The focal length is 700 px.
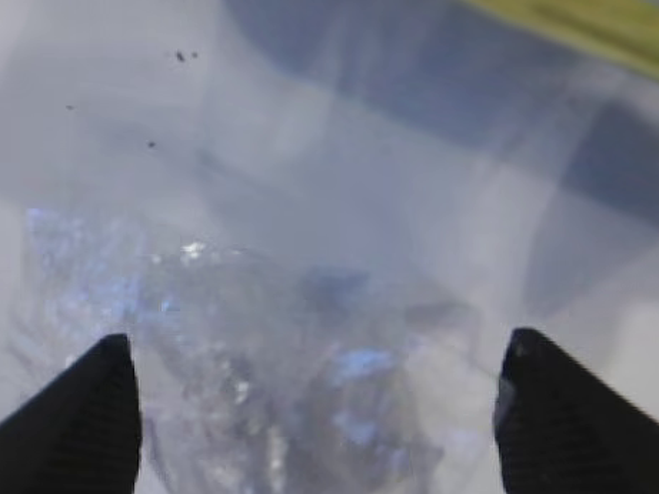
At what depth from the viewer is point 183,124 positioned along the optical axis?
13.2 centimetres

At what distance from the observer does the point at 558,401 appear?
9.5cm

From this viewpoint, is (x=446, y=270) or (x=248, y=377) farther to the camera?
(x=248, y=377)

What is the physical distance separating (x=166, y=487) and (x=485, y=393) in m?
0.086

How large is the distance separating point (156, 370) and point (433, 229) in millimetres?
76

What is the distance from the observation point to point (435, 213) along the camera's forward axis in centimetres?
12.8

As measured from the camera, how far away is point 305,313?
0.146 metres

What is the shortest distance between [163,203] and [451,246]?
58mm

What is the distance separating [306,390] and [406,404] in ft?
0.072

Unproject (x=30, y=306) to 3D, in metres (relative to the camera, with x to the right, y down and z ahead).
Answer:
(-0.070, 0.014, 0.164)

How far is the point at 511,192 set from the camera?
4.81 inches

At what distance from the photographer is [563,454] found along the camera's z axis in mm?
95

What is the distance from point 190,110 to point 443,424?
0.273 ft

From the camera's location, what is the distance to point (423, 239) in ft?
0.429

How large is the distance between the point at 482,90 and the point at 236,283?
0.064 metres

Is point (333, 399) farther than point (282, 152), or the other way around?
point (333, 399)

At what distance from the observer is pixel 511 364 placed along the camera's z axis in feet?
0.370

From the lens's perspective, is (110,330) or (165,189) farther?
(110,330)

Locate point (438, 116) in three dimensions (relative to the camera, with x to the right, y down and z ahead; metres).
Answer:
(0.019, -0.022, 0.119)

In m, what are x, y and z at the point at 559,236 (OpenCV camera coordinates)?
(0.040, -0.002, 0.124)

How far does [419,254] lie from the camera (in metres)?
0.133
